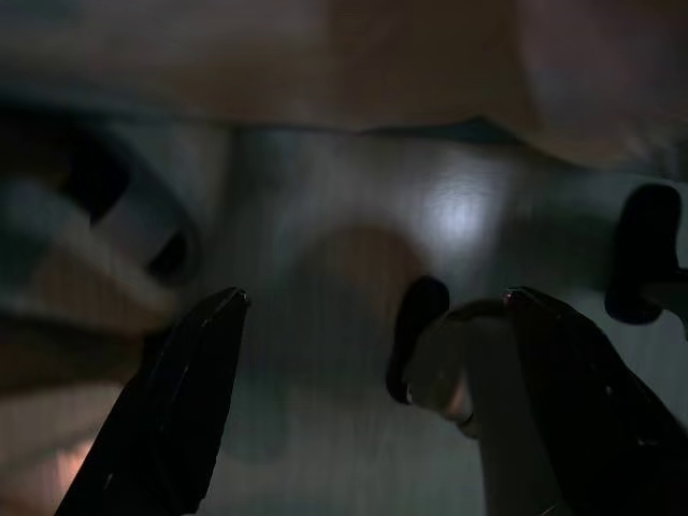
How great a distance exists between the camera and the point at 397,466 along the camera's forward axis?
0.728 m

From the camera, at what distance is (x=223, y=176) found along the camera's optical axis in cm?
62.8

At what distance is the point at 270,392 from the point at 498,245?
16.56 inches

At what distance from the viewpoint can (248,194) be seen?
0.632m

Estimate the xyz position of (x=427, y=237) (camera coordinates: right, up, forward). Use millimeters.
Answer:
(119, 29, 648)

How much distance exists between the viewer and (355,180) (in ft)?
2.051

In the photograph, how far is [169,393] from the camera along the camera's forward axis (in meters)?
0.072

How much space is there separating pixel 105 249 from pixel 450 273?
1.697ft

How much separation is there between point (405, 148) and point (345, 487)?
1.832 ft

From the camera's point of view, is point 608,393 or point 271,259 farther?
point 271,259

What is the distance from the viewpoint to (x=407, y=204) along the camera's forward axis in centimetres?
63.7

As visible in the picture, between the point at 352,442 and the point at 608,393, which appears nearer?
the point at 608,393

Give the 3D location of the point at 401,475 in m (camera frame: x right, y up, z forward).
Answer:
(0.092, -0.365, 0.731)

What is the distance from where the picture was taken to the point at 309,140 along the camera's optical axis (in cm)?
61.4

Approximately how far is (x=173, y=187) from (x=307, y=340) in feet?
0.983

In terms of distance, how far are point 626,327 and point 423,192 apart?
0.375 m

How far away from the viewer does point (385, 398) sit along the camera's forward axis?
2.310 ft

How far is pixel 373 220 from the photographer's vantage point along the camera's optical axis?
2.109 feet

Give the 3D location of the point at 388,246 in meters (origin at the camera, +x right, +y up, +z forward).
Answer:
(0.062, 0.015, 0.653)

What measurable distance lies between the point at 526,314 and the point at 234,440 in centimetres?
71.4

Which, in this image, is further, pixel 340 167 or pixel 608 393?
pixel 340 167
